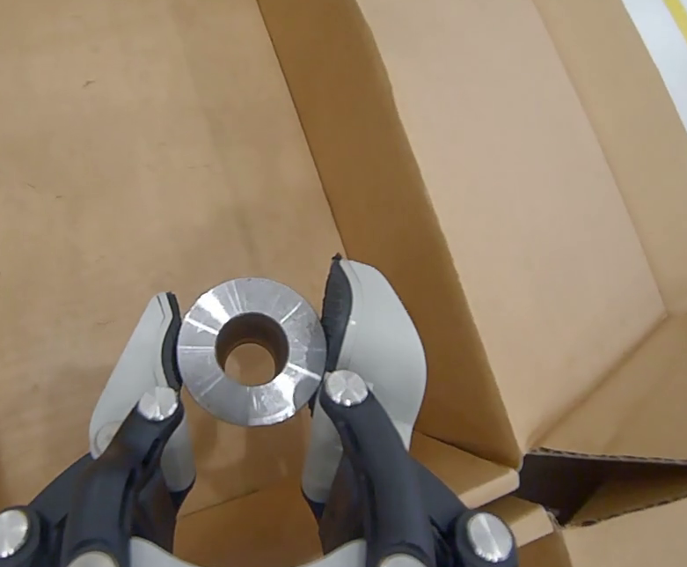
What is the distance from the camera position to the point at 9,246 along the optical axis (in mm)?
159

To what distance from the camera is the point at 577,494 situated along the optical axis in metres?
0.141

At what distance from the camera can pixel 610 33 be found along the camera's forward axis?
0.306 meters

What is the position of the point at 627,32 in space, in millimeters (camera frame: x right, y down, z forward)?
(193, -171, 308)

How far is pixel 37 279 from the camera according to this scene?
16.1cm

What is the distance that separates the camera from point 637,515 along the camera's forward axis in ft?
0.548

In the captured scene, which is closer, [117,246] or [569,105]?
[117,246]

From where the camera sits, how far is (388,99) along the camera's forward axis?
151mm

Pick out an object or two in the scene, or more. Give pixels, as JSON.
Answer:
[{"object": "metal ring", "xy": [290, 377]}]

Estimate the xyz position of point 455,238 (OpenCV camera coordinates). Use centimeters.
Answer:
(3.6, -1.5, 14.8)

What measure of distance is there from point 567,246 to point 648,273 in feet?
0.402

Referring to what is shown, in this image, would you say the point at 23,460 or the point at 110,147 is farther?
the point at 110,147

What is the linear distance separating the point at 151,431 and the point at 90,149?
0.156 meters

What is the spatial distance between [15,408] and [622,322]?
284 mm

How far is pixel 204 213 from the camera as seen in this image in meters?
0.187

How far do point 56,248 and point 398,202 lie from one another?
0.476 ft

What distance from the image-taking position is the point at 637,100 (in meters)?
0.301

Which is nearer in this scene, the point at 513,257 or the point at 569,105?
the point at 513,257
